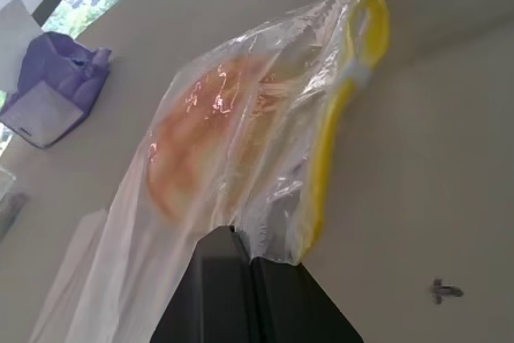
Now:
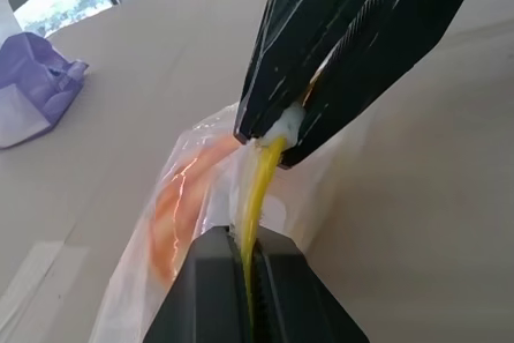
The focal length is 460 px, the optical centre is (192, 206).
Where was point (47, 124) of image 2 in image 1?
[81, 112]
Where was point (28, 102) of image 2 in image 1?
[58, 95]
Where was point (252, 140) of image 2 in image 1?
moved
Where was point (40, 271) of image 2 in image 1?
[88, 241]
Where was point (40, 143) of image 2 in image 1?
[78, 132]
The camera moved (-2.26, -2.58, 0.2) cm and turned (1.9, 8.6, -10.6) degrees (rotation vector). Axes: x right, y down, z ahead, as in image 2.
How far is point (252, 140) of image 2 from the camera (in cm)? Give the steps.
Same point in image 1: it moved, so can't triangulate
Estimated depth ≈ 9.8 cm
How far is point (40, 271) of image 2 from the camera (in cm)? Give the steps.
Same point in image 1: (88, 241)
Lens distortion: small
Corrected for the turn = (88, 241) rotated by (-1.9, -8.6, 10.6) degrees = (6, 231)
Shift in y = 231 − 271 = -40 px
Pixels from centre = 231 − 206 = 25 px
Depth = (focal length × move down − pixels from centre × move ahead) / shift = (460 × (-2.58) − 25 × 0.2) / (-40) = (-1186.8 − 5) / (-40) = -1191.8 / (-40) = 29.8 cm
